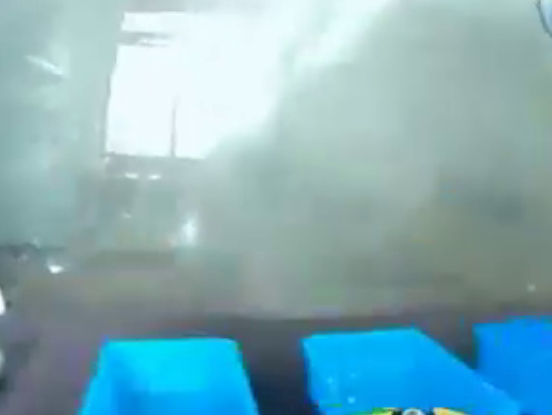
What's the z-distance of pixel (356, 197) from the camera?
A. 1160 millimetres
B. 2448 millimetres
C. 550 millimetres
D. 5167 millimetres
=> C.
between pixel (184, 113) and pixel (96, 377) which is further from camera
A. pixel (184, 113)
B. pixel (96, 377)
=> A.
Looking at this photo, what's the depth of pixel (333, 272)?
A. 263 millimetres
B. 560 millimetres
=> B.
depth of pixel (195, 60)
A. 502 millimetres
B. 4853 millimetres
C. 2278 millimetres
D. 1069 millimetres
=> A.
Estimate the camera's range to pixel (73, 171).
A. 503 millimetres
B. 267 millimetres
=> A.
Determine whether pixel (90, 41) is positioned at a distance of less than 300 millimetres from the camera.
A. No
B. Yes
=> A.
